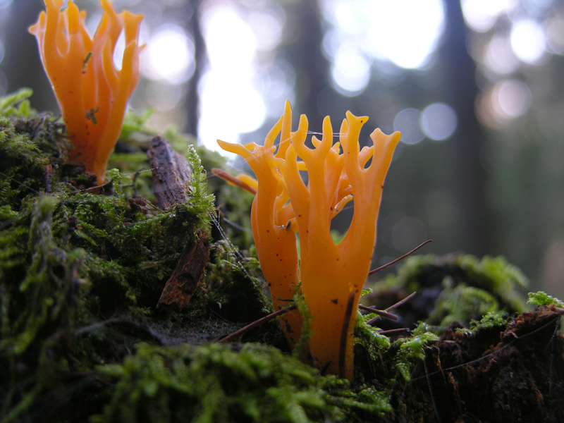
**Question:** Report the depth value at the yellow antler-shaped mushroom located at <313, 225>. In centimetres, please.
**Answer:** Approximately 7.9 cm.

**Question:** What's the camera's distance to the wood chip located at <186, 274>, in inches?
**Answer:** The depth is 3.4 in.

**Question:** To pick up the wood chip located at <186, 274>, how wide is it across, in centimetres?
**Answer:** 0.6 cm wide.

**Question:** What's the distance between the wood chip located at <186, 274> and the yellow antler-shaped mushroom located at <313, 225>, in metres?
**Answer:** About 0.030 m.

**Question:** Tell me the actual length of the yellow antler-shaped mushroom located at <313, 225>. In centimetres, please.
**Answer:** Approximately 5.2 cm.

